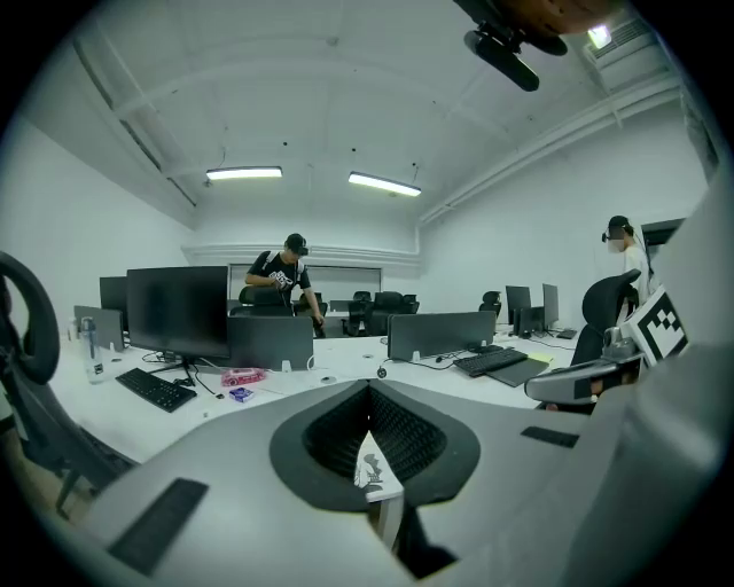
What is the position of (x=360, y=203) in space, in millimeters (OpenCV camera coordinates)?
(-131, -2060, 3569)

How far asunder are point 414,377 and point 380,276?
12.150 feet

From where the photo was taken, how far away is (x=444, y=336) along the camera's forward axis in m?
0.93

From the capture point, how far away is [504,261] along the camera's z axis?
211.5cm

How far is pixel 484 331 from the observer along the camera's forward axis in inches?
40.24

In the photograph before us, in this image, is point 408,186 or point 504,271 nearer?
point 504,271

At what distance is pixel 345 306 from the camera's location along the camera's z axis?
3.63 meters

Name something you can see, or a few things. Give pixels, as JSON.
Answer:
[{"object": "book", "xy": [377, 475]}]

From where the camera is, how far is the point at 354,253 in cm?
354.1

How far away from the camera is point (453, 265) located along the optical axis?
309.0 centimetres

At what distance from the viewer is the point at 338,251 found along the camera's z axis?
339.5 cm

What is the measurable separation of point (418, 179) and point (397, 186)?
903mm

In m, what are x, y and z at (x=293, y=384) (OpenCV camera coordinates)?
(-0.287, 0.347, 0.606)

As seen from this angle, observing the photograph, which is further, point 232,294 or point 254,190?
point 232,294

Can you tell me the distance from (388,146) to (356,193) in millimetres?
1321

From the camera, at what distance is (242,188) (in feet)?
9.21

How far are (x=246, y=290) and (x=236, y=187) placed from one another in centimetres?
309.3

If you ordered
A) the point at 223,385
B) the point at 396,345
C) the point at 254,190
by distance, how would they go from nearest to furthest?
1. the point at 223,385
2. the point at 396,345
3. the point at 254,190
